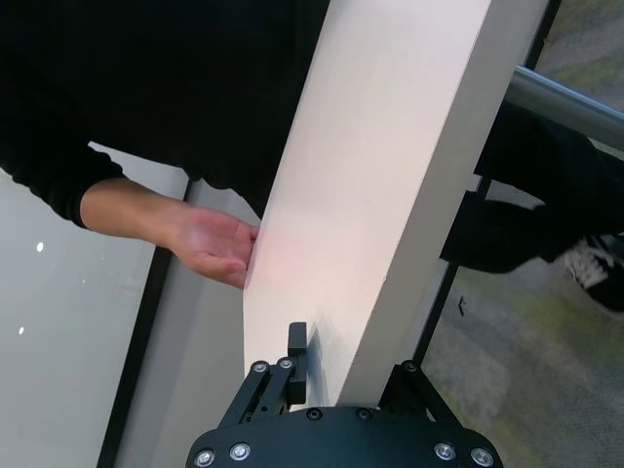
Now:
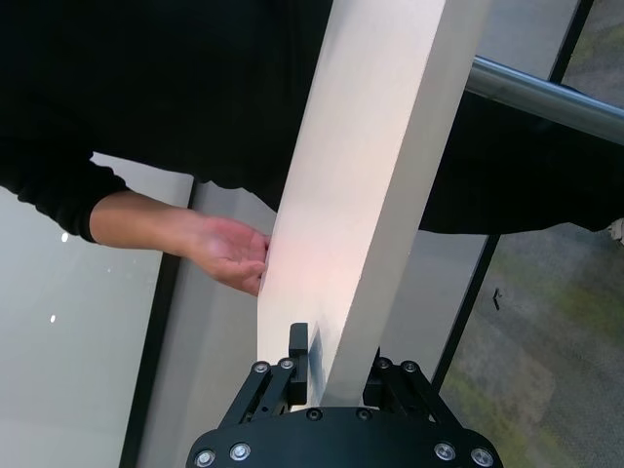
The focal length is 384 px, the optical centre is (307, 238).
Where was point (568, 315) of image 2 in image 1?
[522, 317]
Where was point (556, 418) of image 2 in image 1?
[510, 410]
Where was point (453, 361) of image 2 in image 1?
[423, 365]
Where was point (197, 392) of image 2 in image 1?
[179, 391]
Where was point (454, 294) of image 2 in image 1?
[424, 302]
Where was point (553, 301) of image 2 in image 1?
[509, 306]
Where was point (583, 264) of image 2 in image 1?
[534, 272]
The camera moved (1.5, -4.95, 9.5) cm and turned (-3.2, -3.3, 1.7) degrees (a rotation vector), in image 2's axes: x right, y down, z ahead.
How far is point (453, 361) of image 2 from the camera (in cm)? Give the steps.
Same point in image 1: (423, 365)
Lens distortion: small
Corrected for the turn = (423, 365) rotated by (3.2, 3.3, -1.7) degrees = (449, 340)
Parallax in y = 340 − 361 = -21 px
Pixels from centre = 340 − 238 = 102 px
Depth = (focal length × move down − pixels from centre × move ahead) / parallax = (384 × (-4.95) − 102 × 9.5) / (-21) = (-1900.8 − 969) / (-21) = -2869.8 / (-21) = 136.7 cm
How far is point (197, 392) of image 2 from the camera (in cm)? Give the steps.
Same point in image 1: (179, 391)
Lens distortion: small
Corrected for the turn = (179, 391) rotated by (3.2, 3.3, -1.7) degrees = (210, 368)
Parallax in y = 368 − 392 = -24 px
Pixels from centre = 368 − 238 = 130 px
Depth = (focal length × move down − pixels from centre × move ahead) / parallax = (384 × (-4.95) − 130 × 9.5) / (-24) = (-1900.8 − 1235) / (-24) = -3135.8 / (-24) = 130.7 cm
